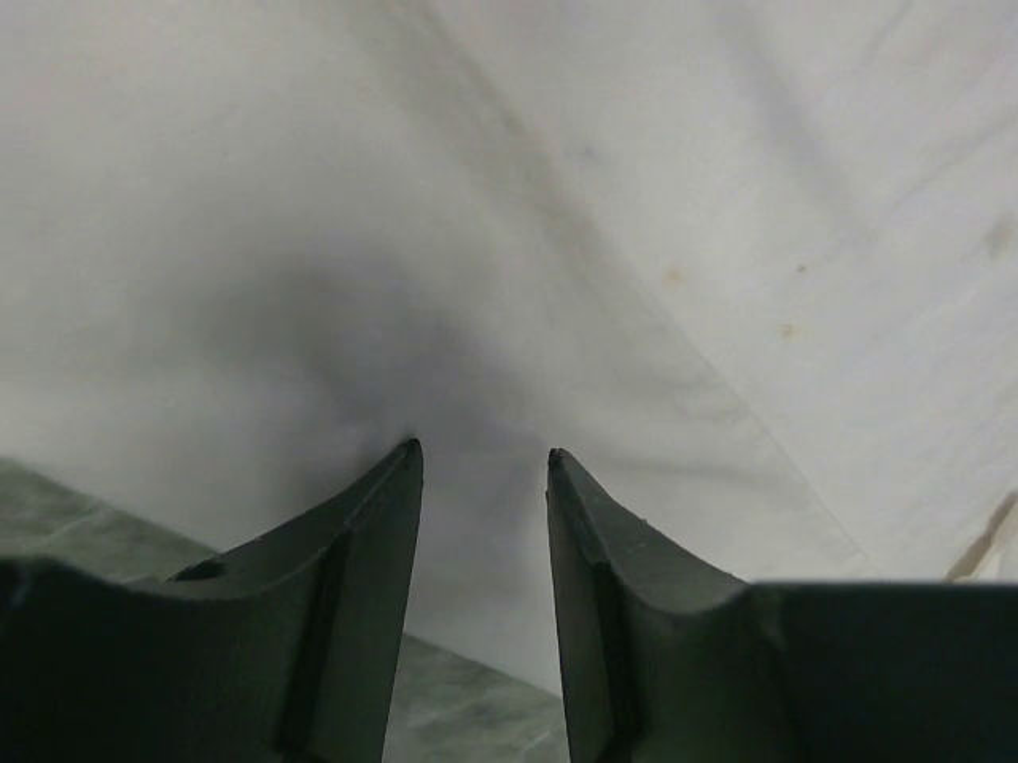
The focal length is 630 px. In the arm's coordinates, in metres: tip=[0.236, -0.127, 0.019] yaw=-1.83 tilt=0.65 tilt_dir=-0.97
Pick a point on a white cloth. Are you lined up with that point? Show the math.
White cloth: pixel (691, 245)
Going straight down, the gripper lands at: (463, 438)
Gap right in the picture ≈ 0.065 m
Gap up in the picture ≈ 0.044 m
Picture right, in the arm's axes = (cos(yaw), sin(yaw)) = (cos(-1.83), sin(-1.83)) = (-0.256, -0.967)
Picture up, in the arm's axes = (-sin(yaw), cos(yaw)) = (0.967, -0.256)
Move = gap right · picture right + gap up · picture up = 0.065 · (-0.256, -0.967) + 0.044 · (0.967, -0.256) = (0.026, -0.074) m
New position = tip + move = (0.236, -0.127) + (0.026, -0.074) = (0.262, -0.201) m
Distance to move = √(0.026² + (-0.074)²) = 0.078 m
Lined up (within 0.02 m)? 0.078 ≥ 0.02, so no
